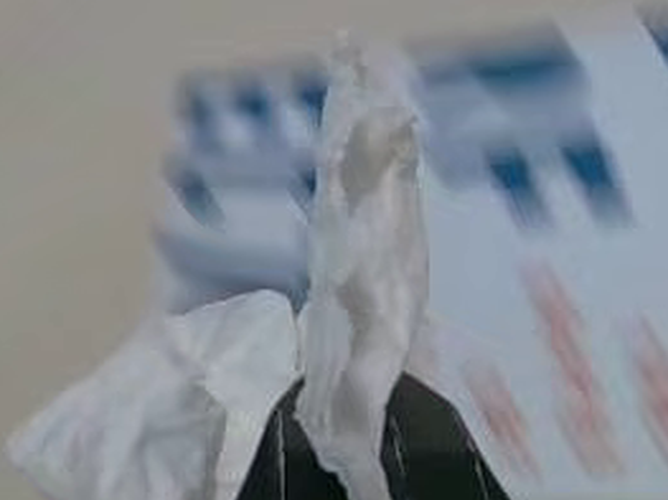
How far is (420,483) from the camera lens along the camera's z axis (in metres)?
0.081

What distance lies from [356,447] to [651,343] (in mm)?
106

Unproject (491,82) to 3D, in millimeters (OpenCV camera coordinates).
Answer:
(34, -36, 225)

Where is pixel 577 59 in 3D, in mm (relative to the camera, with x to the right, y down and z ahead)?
(52, -41, 227)

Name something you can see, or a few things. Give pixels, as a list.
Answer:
- crumpled white tissue (349, 232)

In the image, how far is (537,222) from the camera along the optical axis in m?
0.197

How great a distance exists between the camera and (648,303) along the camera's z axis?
18.2cm

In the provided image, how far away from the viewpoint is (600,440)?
167mm

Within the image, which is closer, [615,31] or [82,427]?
[82,427]

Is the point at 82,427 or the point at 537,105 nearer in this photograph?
the point at 82,427

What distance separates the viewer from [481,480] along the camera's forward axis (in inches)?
3.21

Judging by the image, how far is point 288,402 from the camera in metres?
0.094

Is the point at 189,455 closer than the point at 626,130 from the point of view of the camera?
Yes

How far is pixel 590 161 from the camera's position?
206 mm

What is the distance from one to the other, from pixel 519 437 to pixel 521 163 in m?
0.061

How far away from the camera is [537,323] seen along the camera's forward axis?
0.182 metres

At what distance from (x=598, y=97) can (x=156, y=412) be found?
130 mm
